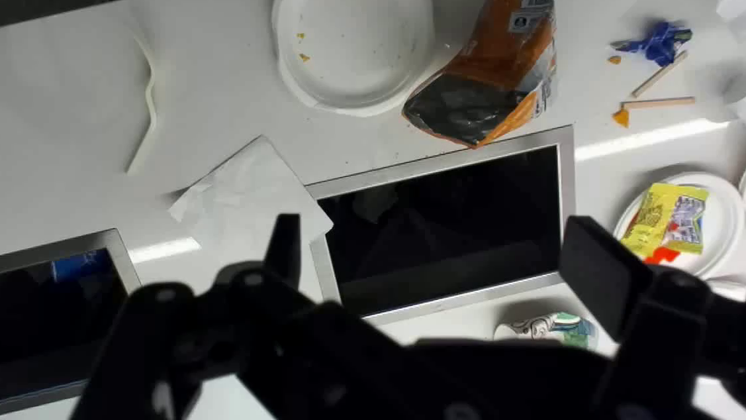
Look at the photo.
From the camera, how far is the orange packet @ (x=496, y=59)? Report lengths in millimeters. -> 353 millimeters
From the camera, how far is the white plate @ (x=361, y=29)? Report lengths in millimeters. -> 439 millimeters
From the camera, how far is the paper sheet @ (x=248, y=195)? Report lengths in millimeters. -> 486 millimeters
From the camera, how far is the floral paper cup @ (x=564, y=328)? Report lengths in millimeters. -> 542 millimeters
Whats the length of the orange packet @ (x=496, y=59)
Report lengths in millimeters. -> 143 millimeters
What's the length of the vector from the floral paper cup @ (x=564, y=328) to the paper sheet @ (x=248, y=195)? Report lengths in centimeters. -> 37.7 centimeters
